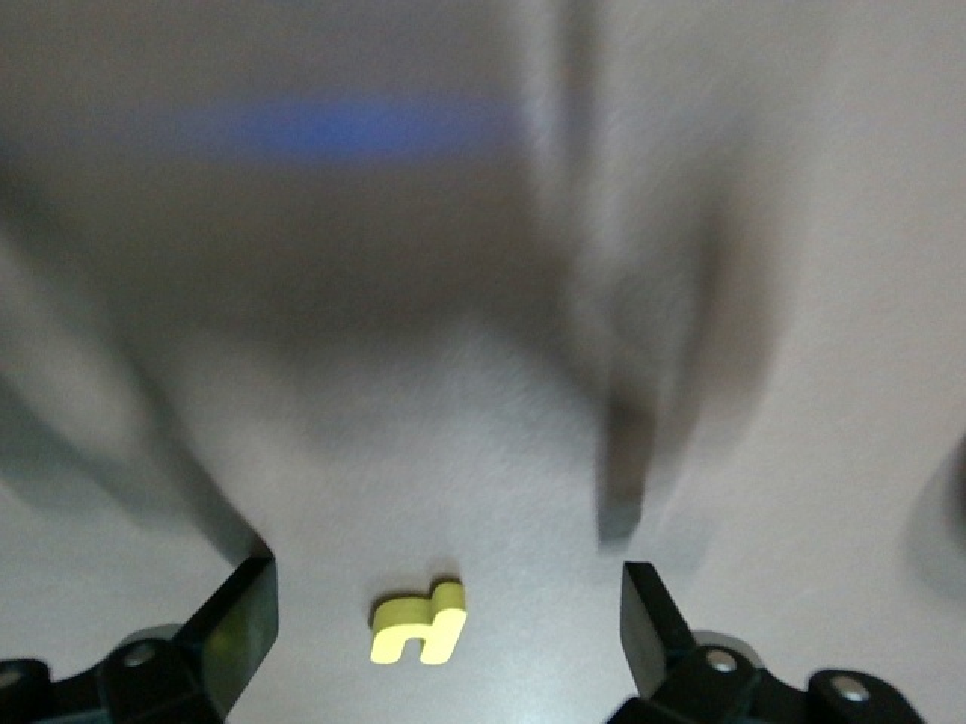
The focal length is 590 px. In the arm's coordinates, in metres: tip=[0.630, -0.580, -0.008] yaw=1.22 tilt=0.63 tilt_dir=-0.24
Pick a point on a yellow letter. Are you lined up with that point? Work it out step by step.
Yellow letter: at (433, 619)
Going straight down, the gripper lands at: (451, 589)
Offset right in the picture ~ -0.005 m
Offset up in the picture ~ 0.002 m
Picture right, in the arm's axes = (cos(yaw), sin(yaw)) = (cos(1.22), sin(1.22)) = (0.344, 0.939)
Picture up, in the arm's axes = (-sin(yaw), cos(yaw)) = (-0.939, 0.344)
Move = offset right * picture right + offset up * picture up = -0.005 * (0.344, 0.939) + 0.002 * (-0.939, 0.344) = (-0.004, -0.004) m
Target = tip + move = (0.630, -0.580) + (-0.004, -0.004) = (0.626, -0.584) m
Distance to move = sqrt((-0.004)**2 + (-0.004)**2) = 0.006 m
Lined up (within 0.02 m)? 0.006 < 0.02, so yes
